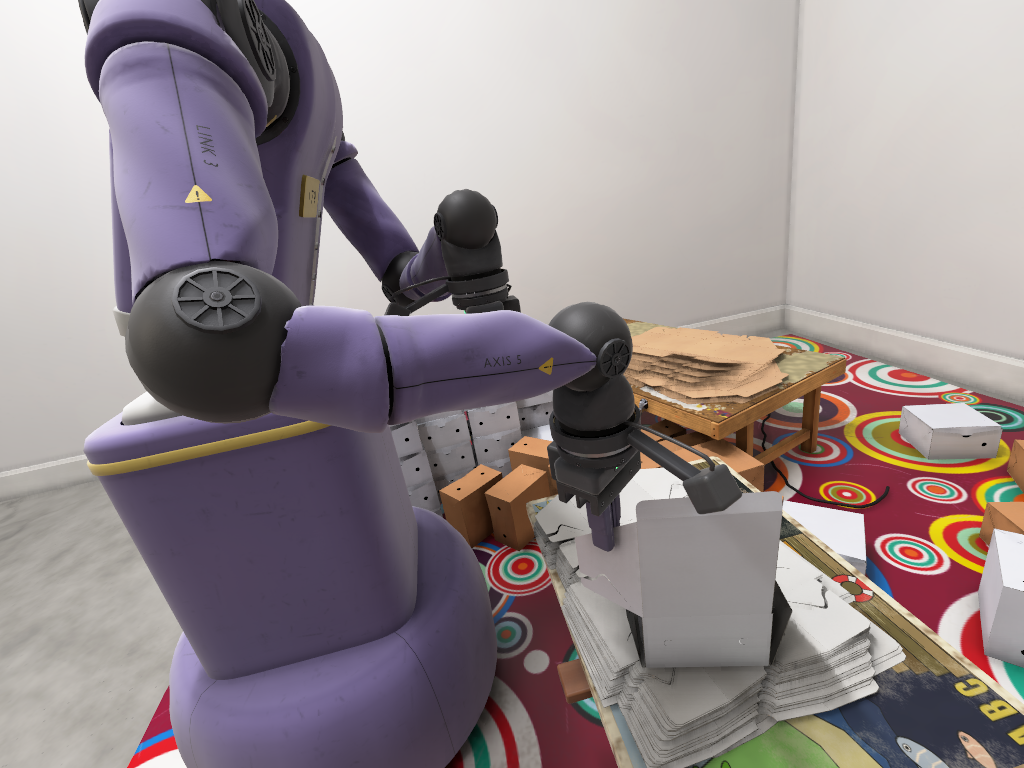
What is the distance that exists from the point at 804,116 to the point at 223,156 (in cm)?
197.0

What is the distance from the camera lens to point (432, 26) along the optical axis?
139.4 cm

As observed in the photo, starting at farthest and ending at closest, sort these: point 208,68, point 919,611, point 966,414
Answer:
point 966,414 → point 919,611 → point 208,68

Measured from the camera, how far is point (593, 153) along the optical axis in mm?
1591

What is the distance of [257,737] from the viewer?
0.496 metres

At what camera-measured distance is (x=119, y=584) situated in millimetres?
1075

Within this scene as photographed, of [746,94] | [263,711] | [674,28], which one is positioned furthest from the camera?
[746,94]

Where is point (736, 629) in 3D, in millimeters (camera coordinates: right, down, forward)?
(206, 225, 433)

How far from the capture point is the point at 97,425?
1593 mm

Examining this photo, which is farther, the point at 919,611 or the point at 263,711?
the point at 919,611

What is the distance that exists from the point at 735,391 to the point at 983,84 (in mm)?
993

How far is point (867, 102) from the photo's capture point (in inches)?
55.13

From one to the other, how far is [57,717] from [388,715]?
683mm

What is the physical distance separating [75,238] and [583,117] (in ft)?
5.269

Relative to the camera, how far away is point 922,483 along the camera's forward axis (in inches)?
37.43

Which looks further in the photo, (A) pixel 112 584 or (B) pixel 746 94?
(B) pixel 746 94

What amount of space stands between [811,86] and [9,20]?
233.4 cm

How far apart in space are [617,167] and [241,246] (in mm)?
1617

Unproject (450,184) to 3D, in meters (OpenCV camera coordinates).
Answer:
(-0.201, -0.653, 1.543)

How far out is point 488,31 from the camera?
1424 mm

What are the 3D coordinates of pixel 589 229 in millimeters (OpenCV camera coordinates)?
(275, -547, 1672)

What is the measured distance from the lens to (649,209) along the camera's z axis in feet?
5.533
